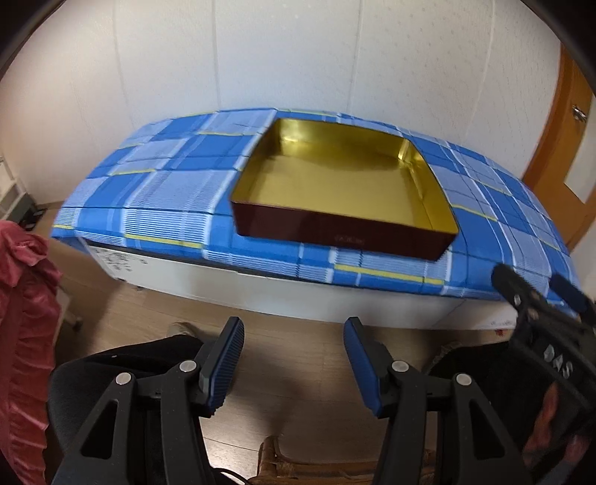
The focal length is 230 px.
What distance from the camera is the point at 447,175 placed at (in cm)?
39.0

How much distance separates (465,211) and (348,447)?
1.917 ft

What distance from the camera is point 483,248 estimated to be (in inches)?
10.74

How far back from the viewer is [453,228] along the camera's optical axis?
22.5 cm

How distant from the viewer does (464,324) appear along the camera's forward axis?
470 mm

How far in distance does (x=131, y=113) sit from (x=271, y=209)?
2.679ft

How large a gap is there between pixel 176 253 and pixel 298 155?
26.7cm

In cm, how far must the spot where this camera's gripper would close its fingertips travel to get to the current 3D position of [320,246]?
16.4

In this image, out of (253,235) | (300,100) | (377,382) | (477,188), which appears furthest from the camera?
(300,100)

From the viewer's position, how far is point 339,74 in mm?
455

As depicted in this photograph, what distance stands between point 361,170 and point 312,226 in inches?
8.17

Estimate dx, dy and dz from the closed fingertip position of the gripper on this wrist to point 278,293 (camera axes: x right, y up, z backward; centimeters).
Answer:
(-3.1, -3.4, -32.7)

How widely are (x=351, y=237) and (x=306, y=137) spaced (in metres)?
0.28

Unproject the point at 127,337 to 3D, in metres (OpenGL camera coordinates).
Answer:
(-0.536, -0.250, -0.568)

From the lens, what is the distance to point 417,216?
11.88 inches

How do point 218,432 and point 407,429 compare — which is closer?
point 407,429

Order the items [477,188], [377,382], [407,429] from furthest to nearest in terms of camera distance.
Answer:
1. [477,188]
2. [377,382]
3. [407,429]

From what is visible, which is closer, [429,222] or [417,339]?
[429,222]

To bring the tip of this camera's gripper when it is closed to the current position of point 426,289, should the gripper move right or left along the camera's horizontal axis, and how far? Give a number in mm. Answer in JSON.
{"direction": "right", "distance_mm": 180}

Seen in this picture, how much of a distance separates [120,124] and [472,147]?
49.40 inches

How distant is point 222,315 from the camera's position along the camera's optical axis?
641 millimetres

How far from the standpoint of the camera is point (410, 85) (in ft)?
1.41

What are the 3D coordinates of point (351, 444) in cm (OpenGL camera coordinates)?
(14.3, -46.1, -42.5)

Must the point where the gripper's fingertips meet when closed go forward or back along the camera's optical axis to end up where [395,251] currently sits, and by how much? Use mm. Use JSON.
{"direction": "forward", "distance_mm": 118}

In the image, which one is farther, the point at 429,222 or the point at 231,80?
the point at 231,80

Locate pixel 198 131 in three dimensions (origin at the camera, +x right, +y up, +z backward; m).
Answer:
(-0.236, 0.313, -0.468)

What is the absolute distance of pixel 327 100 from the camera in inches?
20.46
